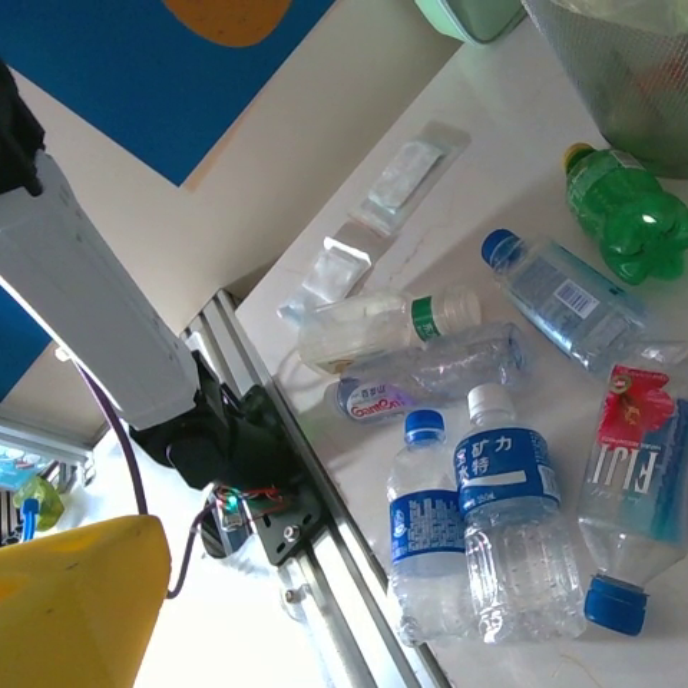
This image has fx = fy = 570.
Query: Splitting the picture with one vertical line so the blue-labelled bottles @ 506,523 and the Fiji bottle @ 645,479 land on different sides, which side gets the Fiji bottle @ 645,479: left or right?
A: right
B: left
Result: A
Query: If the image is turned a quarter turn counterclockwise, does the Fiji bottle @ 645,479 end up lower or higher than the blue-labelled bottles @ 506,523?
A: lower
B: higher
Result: B
